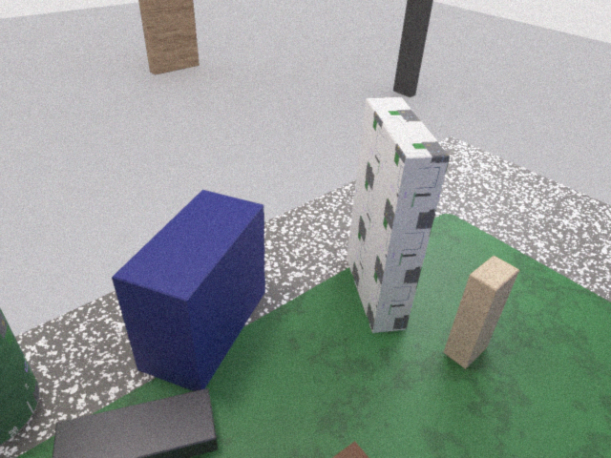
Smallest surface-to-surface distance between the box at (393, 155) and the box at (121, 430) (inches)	5.3 in
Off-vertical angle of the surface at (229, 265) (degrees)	0 deg
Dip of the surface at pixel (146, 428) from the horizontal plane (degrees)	0 deg
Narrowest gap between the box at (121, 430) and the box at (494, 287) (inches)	7.0 in
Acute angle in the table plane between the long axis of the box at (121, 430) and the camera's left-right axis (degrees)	17 deg
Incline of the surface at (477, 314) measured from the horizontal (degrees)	90 deg
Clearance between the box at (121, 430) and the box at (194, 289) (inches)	0.2 in
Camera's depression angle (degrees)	37 deg
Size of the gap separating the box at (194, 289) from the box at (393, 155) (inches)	3.2 in
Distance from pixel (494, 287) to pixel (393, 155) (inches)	4.2 in
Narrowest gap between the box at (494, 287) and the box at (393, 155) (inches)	1.3 in
